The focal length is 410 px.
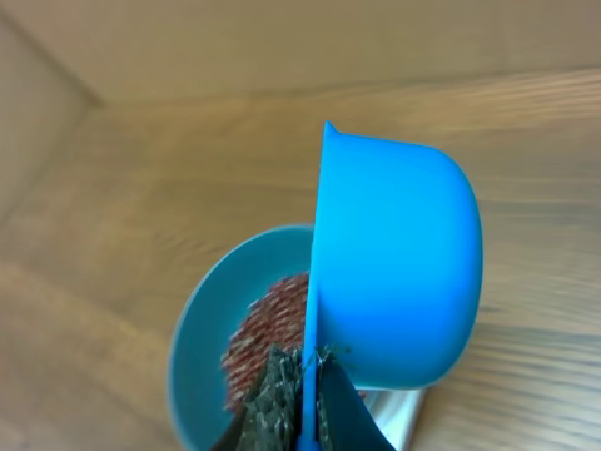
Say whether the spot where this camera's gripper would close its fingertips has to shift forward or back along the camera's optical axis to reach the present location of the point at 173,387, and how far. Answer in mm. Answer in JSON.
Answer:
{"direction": "forward", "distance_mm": 193}

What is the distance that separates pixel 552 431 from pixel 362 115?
0.368 m

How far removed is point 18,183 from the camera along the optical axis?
33.75 inches

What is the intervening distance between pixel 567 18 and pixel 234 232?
0.396 meters

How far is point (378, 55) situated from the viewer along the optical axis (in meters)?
0.474

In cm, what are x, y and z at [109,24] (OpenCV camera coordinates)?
(-30.0, -31.7, 64.3)

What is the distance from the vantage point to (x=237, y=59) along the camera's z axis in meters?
0.586

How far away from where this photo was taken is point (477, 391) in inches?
11.22

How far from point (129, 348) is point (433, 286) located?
0.460 metres

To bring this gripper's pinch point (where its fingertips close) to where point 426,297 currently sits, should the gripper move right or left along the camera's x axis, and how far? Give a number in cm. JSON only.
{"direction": "right", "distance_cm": 2.8}

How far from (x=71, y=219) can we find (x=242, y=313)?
0.500 meters

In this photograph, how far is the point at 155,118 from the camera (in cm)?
75.1

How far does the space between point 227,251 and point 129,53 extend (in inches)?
17.00

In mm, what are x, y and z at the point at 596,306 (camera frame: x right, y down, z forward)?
(208, 57, 277)

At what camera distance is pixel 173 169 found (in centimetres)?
63.2

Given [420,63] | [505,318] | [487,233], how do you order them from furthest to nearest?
[420,63], [487,233], [505,318]

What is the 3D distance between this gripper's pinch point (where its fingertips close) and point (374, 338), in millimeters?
18

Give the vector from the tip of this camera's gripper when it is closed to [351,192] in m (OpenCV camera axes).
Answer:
(0.009, -0.042, 0.001)

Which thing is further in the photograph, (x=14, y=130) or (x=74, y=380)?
(x=14, y=130)

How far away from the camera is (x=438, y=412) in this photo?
11.42 inches

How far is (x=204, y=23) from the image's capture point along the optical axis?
55.1cm

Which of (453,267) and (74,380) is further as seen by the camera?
(74,380)

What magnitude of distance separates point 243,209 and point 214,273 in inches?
7.49

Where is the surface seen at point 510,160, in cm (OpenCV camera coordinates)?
(19.4, -5.9, 36.7)

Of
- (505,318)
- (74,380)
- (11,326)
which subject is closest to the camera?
(505,318)

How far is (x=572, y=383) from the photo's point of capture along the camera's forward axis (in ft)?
0.855

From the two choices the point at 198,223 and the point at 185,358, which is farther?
the point at 198,223
